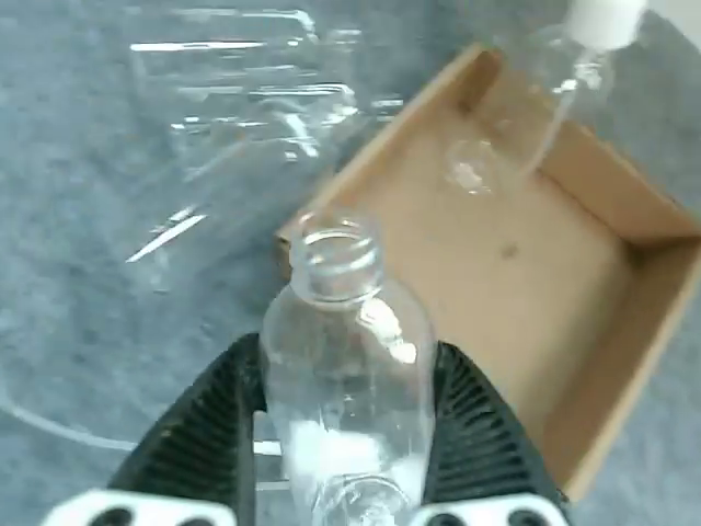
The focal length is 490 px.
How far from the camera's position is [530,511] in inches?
2.94

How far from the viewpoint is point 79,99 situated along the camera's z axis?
239 millimetres

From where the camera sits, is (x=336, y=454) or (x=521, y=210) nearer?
(x=336, y=454)

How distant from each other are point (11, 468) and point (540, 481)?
19.9 centimetres

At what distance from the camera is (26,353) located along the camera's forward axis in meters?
0.201

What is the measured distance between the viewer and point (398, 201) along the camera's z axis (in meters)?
0.257

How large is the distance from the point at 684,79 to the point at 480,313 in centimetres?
23.4

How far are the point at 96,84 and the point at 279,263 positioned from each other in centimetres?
12.9

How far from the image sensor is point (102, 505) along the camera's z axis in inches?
2.74

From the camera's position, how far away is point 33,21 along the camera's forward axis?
0.246m

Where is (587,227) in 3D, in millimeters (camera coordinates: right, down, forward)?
(125, -20, 276)

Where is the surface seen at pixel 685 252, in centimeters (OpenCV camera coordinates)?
(16.1, -0.6, 24.8)

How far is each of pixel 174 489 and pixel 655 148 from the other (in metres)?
0.331

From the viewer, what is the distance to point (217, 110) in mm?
253

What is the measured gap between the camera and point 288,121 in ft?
0.853

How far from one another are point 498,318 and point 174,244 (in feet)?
0.526

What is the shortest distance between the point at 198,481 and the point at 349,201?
174 mm

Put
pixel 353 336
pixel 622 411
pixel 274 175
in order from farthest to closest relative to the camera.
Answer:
pixel 274 175 → pixel 622 411 → pixel 353 336

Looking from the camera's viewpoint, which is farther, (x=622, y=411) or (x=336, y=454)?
(x=622, y=411)

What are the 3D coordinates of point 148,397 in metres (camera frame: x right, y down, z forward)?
(-0.089, 0.055, 0.206)

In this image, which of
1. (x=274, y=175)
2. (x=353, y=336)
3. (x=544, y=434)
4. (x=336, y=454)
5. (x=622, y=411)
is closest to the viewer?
(x=353, y=336)

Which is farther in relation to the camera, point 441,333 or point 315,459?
point 441,333

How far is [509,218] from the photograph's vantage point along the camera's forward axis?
26.8 cm
